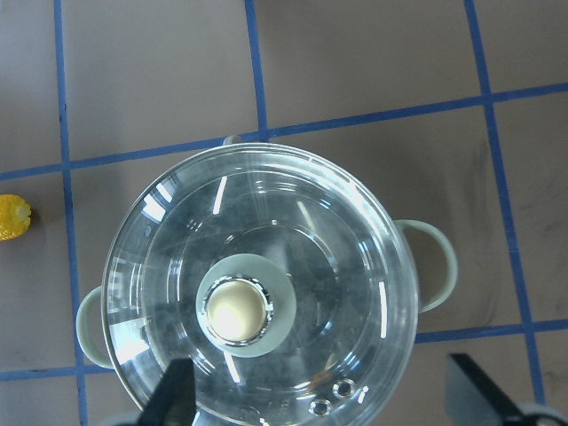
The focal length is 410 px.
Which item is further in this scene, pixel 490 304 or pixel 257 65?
pixel 257 65

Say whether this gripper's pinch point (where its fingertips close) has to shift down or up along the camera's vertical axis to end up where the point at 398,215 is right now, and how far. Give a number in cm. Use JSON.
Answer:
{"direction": "up", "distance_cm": 5.5}

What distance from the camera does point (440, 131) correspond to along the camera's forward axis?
0.45 meters

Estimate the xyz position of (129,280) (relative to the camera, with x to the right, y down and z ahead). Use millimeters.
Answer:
(-134, 58, 344)

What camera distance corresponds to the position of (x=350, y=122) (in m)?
0.46

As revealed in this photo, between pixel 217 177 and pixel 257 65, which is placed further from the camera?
pixel 257 65

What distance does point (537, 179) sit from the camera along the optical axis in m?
0.43

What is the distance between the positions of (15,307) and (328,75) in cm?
46.2

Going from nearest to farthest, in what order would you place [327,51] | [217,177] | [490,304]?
[217,177] < [490,304] < [327,51]

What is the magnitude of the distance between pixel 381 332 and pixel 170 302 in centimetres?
17.7

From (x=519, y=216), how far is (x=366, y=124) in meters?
0.19

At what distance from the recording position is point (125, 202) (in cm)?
48.4

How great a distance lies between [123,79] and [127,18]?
7.8cm

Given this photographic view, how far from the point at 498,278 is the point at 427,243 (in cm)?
7.9

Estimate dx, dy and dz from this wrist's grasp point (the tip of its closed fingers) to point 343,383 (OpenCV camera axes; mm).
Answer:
(31, 75, 158)

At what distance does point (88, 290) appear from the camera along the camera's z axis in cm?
48.1

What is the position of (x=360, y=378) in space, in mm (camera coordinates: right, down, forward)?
(55, 129, 314)

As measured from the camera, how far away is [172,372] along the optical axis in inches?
5.18

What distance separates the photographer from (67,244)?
49.0 centimetres

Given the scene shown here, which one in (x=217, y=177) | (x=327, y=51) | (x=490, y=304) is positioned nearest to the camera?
(x=217, y=177)

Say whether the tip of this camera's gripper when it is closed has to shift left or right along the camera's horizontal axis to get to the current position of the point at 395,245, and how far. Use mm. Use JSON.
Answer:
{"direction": "right", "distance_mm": 70}

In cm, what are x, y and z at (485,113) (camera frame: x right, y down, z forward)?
(21.1, -10.4, 44.0)

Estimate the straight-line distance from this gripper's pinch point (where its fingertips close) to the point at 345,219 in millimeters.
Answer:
180

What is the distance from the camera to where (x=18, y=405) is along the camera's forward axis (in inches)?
18.90

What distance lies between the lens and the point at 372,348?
31.8 cm

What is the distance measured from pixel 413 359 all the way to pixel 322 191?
0.735 ft
